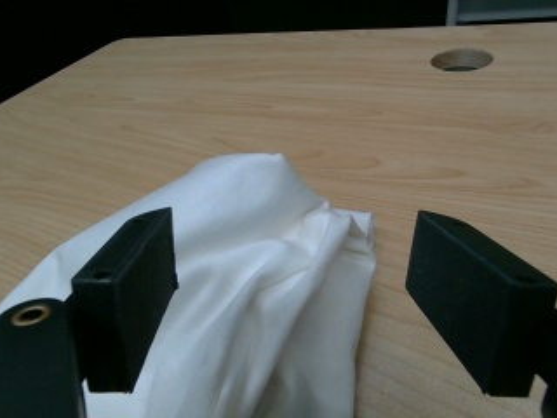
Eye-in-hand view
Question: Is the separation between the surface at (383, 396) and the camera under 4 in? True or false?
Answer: false

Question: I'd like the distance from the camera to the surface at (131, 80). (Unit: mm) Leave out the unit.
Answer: 468

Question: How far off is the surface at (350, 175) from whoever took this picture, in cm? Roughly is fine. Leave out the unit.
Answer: 25

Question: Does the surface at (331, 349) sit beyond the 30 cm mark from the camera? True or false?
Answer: false

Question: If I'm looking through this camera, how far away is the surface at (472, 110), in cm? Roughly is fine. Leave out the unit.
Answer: 28

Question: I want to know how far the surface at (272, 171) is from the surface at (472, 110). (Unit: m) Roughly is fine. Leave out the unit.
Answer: 0.20

